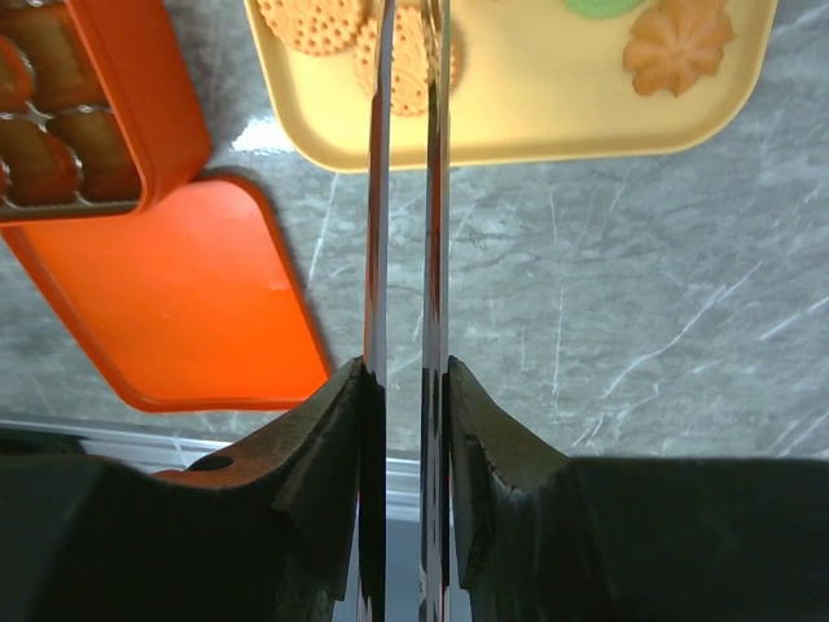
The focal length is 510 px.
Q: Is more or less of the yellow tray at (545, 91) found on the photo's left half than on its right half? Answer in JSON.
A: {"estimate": "less"}
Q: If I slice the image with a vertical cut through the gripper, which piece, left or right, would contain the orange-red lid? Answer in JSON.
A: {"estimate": "left"}
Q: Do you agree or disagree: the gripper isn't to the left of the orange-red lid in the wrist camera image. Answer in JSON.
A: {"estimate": "agree"}
